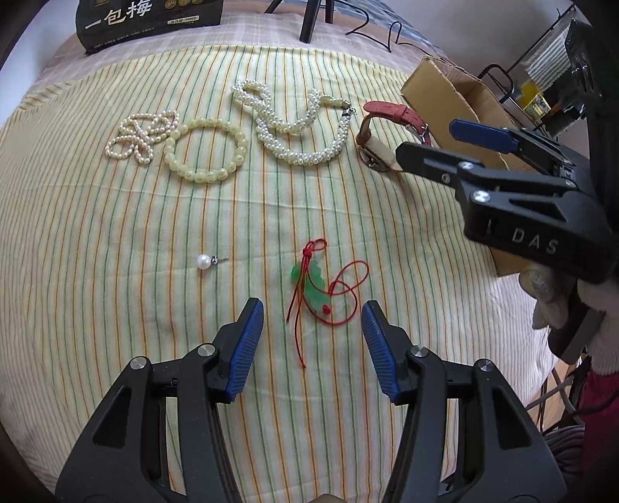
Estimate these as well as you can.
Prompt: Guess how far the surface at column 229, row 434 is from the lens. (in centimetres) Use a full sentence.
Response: The surface at column 229, row 434 has a depth from the camera of 9.8 cm.

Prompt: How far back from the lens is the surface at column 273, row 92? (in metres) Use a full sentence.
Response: From the lens, the surface at column 273, row 92 is about 0.180 m away.

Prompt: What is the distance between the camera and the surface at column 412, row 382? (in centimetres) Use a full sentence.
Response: From the lens, the surface at column 412, row 382 is about 6.6 cm away.

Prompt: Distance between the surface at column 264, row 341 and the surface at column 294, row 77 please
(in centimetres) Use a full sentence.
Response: From the surface at column 264, row 341 to the surface at column 294, row 77 it is 22.8 cm.

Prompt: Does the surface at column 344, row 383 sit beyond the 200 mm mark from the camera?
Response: No

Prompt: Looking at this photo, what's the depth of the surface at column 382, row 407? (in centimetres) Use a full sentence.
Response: The depth of the surface at column 382, row 407 is 12.4 cm.

